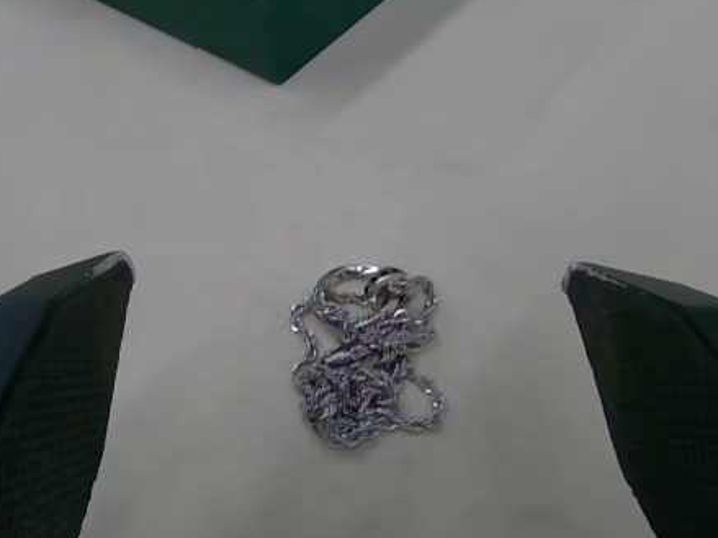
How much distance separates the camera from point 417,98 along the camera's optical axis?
19.0 centimetres

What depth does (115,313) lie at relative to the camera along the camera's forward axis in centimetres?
8.9

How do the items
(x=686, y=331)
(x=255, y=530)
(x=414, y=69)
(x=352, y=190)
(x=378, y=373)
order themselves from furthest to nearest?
(x=414, y=69) > (x=352, y=190) > (x=378, y=373) > (x=255, y=530) > (x=686, y=331)

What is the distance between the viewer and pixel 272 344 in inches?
5.65

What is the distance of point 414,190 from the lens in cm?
16.8

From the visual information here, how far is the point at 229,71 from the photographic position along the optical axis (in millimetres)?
205

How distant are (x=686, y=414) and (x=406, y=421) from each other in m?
0.063

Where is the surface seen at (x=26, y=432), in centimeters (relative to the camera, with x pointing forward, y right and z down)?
(6.1, -3.3, 1.6)

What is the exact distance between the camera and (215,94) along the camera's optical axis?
0.199m

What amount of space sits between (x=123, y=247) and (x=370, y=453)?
3.25 inches

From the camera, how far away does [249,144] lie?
18.4cm

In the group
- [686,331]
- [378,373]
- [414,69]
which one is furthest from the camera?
[414,69]

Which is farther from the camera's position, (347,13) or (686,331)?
(347,13)

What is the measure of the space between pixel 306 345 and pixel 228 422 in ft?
0.078

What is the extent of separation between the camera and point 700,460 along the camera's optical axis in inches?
2.94

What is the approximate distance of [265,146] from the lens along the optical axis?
18.3 cm

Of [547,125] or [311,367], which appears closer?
[311,367]

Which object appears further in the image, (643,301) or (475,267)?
(475,267)

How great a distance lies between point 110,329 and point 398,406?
65 millimetres

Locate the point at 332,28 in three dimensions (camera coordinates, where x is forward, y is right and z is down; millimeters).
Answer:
(204, -9, -79)

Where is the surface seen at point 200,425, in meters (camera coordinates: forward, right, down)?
(0.131, -0.033, 0.032)

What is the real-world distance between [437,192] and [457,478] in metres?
0.074

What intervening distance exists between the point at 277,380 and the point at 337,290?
1.02 inches
